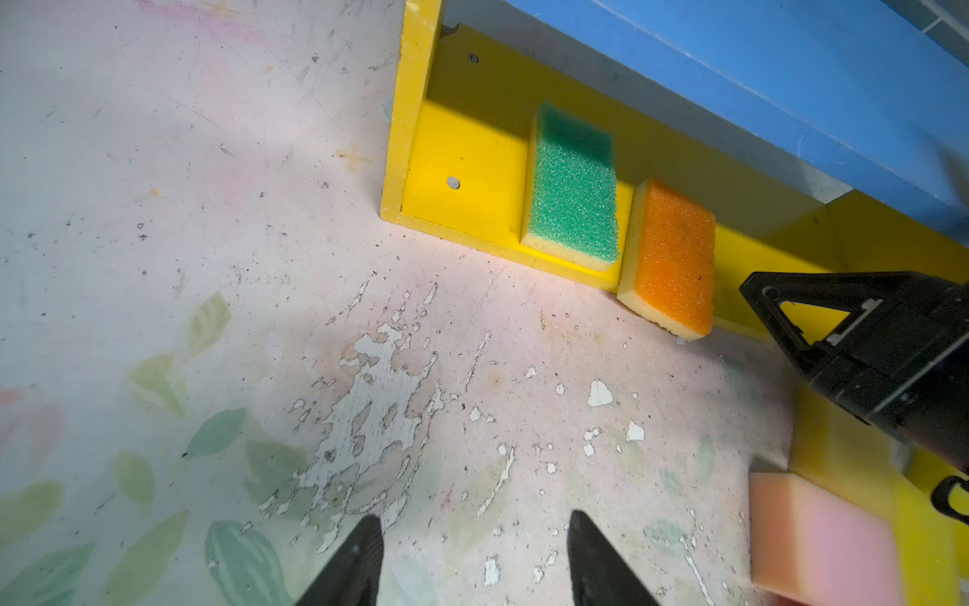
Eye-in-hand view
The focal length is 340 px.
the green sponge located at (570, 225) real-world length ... 0.115m.
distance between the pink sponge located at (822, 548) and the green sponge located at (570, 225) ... 0.263m.
